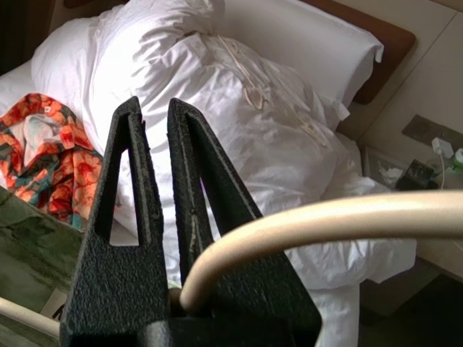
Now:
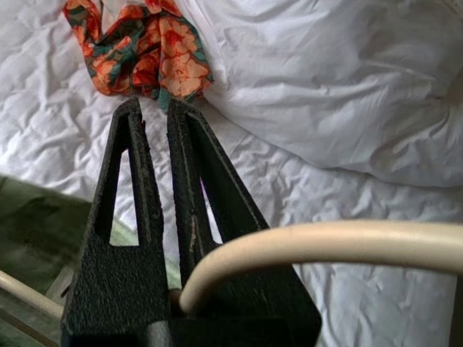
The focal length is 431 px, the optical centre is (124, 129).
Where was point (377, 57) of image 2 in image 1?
[252, 178]
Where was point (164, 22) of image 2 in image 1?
[77, 155]
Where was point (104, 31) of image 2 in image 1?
[25, 165]
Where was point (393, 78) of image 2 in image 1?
[268, 195]
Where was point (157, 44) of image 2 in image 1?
[70, 175]
